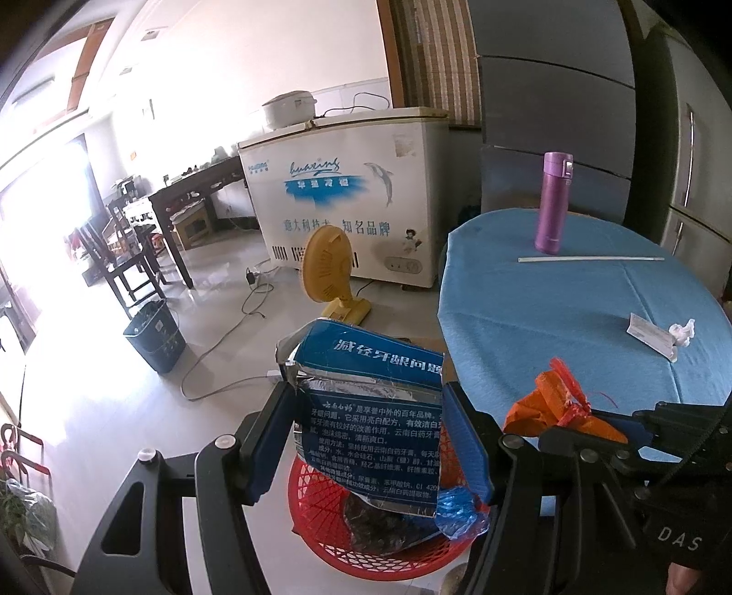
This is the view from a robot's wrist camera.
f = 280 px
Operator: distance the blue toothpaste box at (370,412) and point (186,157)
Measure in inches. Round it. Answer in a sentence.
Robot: The direct distance between the blue toothpaste box at (370,412) and point (186,157) works out to 137 in.
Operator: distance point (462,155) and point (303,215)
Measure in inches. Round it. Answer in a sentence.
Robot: The direct distance between point (462,155) and point (303,215) works out to 37 in.
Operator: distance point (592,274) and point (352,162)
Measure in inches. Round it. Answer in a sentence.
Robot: The direct distance between point (592,274) and point (352,162) works out to 39 in.
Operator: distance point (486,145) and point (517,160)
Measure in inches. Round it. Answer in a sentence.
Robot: The direct distance between point (486,145) and point (517,160) works out to 5 in.
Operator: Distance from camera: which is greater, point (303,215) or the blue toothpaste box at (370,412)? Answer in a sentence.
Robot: Comparing how far point (303,215) and the blue toothpaste box at (370,412) are from the camera, the farther is point (303,215).
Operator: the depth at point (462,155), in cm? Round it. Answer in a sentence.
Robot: The depth of point (462,155) is 133 cm.
